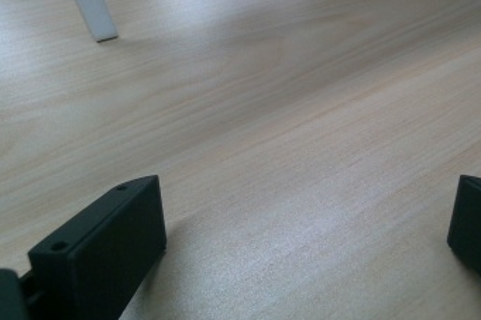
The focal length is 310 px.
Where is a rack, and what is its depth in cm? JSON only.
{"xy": [98, 19], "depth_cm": 21.6}
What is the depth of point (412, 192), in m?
0.142
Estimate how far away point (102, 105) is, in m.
0.179
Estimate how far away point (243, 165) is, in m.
0.151
